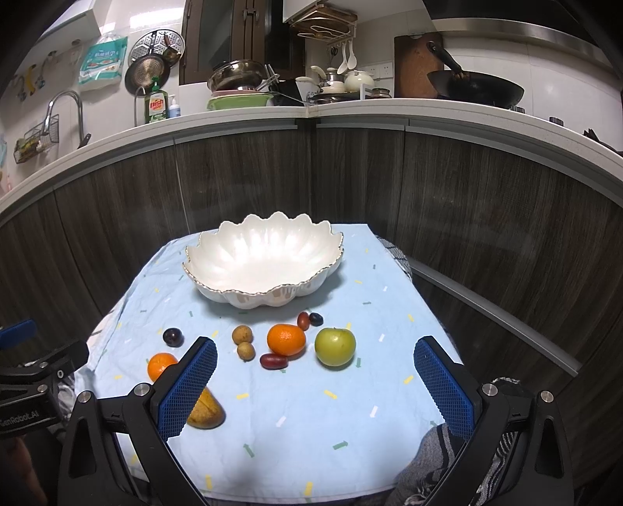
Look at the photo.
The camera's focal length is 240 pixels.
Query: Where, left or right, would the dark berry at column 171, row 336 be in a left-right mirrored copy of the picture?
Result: right
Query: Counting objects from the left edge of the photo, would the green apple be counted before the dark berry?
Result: no
